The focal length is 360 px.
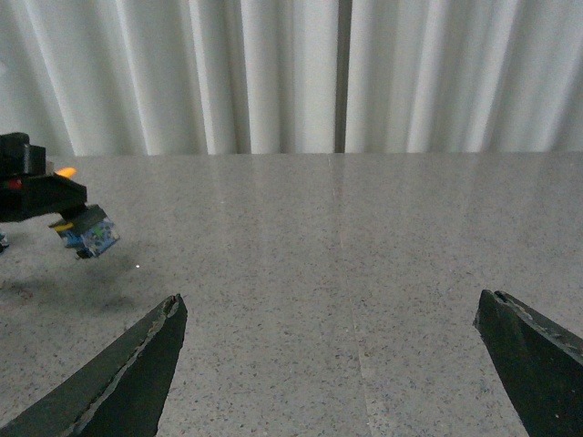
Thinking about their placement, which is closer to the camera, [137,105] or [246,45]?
[246,45]

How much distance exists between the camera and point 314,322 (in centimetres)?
30.7

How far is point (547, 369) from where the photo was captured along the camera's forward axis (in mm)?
77

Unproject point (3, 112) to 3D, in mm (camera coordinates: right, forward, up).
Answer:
(-534, 665, 204)

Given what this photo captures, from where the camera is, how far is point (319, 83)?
2.045ft

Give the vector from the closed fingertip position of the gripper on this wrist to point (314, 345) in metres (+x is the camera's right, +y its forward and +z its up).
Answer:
(0.010, 0.186, -0.075)

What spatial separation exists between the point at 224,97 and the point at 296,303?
1.507 feet

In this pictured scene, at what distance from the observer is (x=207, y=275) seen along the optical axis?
36.4cm

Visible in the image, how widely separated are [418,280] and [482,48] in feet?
1.56

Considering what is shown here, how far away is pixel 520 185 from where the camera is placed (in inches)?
21.61

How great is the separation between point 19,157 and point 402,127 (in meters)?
0.60

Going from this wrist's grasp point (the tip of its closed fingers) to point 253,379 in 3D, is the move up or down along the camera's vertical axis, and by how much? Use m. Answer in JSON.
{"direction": "down", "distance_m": 0.091}

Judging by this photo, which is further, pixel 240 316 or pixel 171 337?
pixel 240 316

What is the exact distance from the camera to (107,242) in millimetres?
304

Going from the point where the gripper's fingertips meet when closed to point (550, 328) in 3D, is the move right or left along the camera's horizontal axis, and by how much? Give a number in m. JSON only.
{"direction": "right", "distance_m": 0.050}

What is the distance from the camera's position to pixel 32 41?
0.61 m

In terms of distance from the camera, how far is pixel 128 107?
2.242 ft

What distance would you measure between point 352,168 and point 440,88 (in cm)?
21.7

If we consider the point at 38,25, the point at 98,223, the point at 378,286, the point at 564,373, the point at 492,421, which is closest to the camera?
the point at 564,373

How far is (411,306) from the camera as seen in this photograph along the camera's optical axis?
32.4 cm

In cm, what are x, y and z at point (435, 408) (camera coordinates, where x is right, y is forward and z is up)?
(9.6, 24.0, -12.4)

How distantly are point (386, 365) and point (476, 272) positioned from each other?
161 mm

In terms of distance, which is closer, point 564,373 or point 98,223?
point 564,373

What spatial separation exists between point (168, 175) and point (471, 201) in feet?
1.53

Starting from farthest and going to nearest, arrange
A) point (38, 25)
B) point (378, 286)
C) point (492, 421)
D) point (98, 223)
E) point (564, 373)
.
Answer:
point (38, 25) > point (378, 286) > point (98, 223) > point (492, 421) > point (564, 373)

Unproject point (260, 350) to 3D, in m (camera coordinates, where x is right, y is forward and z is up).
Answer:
(-0.024, 0.283, -0.100)

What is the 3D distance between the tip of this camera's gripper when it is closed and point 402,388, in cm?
19.3
